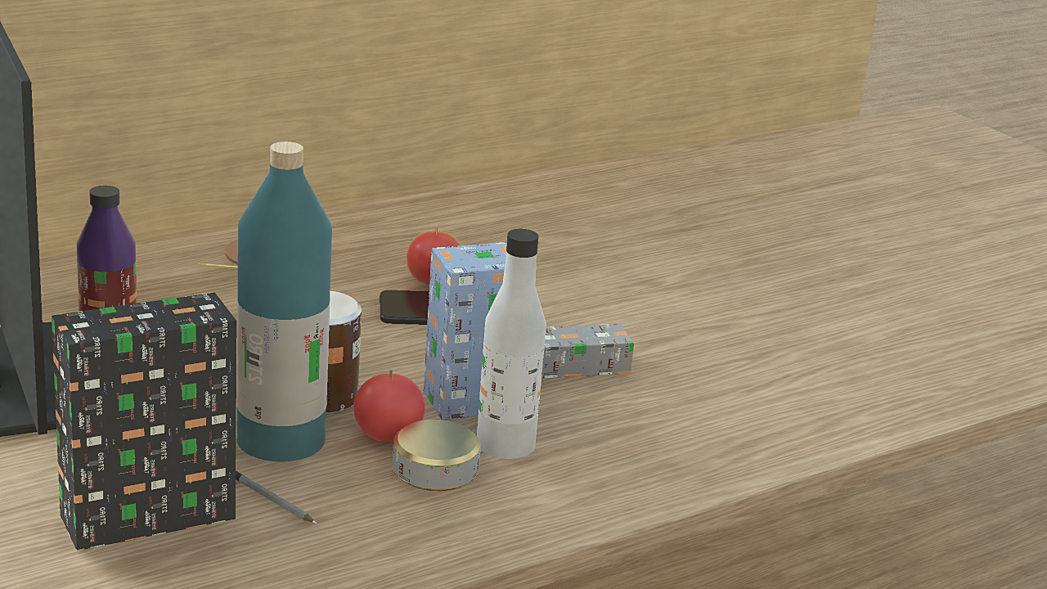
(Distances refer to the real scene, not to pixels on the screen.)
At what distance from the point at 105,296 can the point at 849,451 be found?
2.580 feet

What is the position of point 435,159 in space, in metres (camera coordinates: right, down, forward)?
(-0.128, -0.197, 2.580)

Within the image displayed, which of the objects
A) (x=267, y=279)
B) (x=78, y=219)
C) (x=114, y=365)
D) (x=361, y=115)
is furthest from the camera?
(x=361, y=115)

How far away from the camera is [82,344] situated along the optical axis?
1.484 metres

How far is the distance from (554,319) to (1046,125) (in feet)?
10.990

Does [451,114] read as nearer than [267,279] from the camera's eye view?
No

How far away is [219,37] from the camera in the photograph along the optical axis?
7.564 feet

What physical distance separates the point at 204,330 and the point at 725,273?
33.94 inches

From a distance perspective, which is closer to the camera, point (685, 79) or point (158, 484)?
point (158, 484)

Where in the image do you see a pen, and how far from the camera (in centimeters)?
(273, 497), 165.9 centimeters

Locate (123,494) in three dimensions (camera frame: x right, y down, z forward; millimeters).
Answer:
(-353, 177, 1565)

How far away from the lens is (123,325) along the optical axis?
4.980ft

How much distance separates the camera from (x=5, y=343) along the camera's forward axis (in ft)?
6.179

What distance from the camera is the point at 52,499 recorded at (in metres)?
1.639

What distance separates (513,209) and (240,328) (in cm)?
71.5

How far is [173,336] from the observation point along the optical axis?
4.990ft

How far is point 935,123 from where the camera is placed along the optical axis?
2786 mm

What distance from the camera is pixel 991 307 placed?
2181mm
